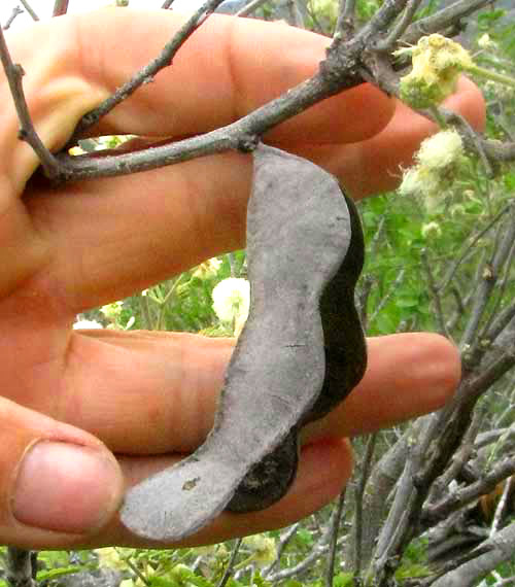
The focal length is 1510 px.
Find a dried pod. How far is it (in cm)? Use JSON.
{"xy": [272, 352], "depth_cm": 23.3}
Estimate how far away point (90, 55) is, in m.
0.29
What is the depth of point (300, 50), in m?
0.28
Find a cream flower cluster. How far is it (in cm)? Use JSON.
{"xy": [434, 167], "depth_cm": 24.8}
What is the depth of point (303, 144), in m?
0.29
